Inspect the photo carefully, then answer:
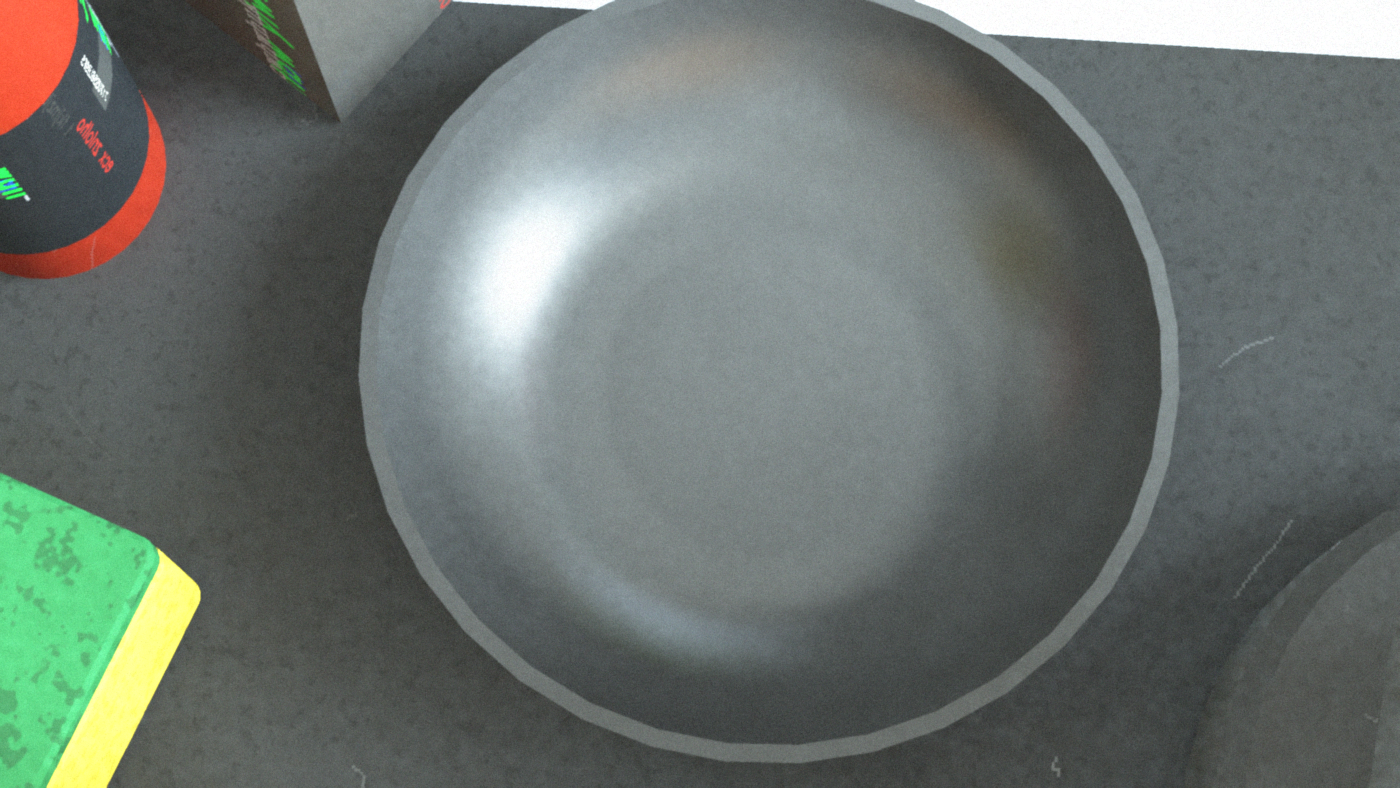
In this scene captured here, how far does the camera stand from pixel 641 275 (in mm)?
449

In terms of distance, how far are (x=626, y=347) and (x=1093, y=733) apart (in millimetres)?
109

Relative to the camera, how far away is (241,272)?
1.488 ft

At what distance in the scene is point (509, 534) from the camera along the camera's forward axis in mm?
428

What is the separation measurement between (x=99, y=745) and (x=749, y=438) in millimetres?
125

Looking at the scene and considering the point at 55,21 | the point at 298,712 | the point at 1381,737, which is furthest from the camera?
the point at 298,712

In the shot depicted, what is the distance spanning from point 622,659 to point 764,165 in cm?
9.7

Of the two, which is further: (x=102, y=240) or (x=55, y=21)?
(x=102, y=240)

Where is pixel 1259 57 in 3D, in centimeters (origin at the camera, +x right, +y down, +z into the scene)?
(10.7, -6.4, 46.5)

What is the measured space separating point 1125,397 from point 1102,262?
25 millimetres

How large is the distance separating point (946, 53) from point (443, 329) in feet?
0.337

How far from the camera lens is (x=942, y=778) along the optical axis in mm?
430

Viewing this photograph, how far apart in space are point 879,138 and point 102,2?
15.1 centimetres

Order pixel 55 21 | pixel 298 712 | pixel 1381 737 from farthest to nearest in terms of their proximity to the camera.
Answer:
1. pixel 298 712
2. pixel 55 21
3. pixel 1381 737

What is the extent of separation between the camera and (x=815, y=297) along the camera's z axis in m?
0.449

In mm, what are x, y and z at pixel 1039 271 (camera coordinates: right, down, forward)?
(61, -22, 441)

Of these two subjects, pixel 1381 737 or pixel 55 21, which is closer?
pixel 1381 737

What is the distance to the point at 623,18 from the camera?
435 mm

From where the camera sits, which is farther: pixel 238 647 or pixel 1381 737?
pixel 238 647

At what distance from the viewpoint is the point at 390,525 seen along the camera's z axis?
44.2cm

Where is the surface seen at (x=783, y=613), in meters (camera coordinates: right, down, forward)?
(0.015, 0.039, 0.432)

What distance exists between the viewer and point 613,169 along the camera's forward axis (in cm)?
44.9

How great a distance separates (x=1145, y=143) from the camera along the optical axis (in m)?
0.461
